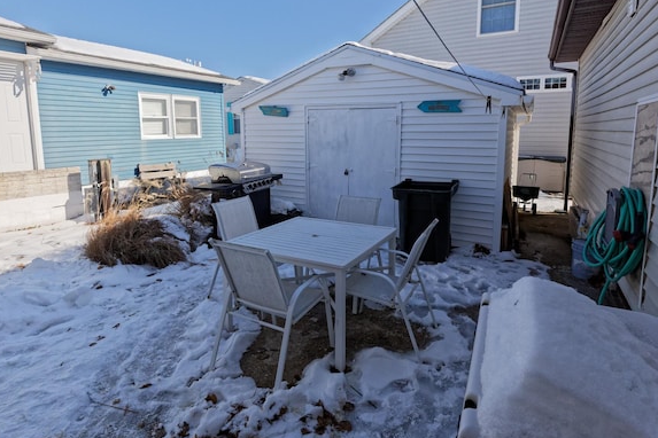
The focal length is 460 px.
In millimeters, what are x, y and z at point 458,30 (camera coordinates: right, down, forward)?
(3592, -5220, 12683)

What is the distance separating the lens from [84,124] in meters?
9.52

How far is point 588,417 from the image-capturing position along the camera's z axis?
1.07 meters

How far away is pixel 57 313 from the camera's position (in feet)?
12.9

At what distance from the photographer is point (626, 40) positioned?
195 inches

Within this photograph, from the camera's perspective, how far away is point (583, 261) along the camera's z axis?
188 inches

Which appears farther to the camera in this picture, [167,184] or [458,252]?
[167,184]

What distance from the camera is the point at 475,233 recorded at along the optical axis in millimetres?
6211

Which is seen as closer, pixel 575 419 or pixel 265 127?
pixel 575 419

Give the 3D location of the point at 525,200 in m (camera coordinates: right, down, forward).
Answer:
(3.80, -0.36, 8.77)

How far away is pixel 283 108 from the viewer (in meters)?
7.52

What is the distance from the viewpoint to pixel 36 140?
8.59 metres

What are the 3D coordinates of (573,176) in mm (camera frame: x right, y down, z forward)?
(5260, -923, 9749)

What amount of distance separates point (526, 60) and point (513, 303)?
1225 cm

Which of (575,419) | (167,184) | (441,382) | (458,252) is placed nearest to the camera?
(575,419)

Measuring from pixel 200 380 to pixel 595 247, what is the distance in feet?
12.5

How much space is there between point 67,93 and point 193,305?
23.5 ft

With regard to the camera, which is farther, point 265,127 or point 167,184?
point 167,184

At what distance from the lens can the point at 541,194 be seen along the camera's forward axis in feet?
38.1

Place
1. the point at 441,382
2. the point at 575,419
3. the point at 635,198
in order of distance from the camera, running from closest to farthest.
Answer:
the point at 575,419, the point at 441,382, the point at 635,198

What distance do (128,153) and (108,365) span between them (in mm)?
8284

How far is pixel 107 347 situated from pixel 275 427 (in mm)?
1605

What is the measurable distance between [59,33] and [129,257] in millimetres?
8841
